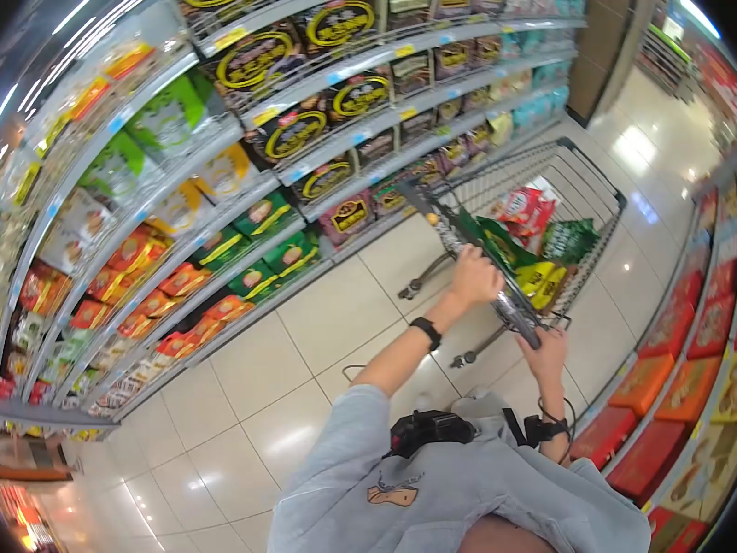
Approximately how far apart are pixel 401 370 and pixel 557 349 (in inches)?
12.35

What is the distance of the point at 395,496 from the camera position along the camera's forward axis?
0.222 metres

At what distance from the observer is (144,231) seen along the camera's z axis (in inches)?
32.54

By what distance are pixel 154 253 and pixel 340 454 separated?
3.600 feet

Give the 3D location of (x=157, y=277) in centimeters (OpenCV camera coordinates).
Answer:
(-93.1, 0.3, 100.1)

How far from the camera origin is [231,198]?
97.5 centimetres

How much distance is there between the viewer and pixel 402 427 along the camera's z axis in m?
0.575

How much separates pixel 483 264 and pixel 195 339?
60.81 inches

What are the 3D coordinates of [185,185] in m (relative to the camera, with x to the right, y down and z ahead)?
(-0.668, -0.335, 0.844)

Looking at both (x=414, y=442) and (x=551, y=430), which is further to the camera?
(x=414, y=442)

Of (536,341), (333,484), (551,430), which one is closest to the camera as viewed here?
(333,484)

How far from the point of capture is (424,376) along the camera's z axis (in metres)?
1.433

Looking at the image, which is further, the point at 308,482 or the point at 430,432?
the point at 430,432

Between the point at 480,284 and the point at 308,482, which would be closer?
the point at 308,482

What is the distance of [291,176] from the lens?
1015 millimetres

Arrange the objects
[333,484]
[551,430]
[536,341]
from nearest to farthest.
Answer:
[333,484] < [551,430] < [536,341]

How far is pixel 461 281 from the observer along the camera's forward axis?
1.714 ft

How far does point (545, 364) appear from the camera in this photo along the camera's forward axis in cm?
44.7

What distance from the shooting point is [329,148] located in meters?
1.033

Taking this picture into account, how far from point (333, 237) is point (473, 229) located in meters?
0.822

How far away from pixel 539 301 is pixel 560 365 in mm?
362

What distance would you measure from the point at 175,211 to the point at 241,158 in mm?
337

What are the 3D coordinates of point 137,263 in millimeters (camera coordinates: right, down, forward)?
(-942, -58, 876)
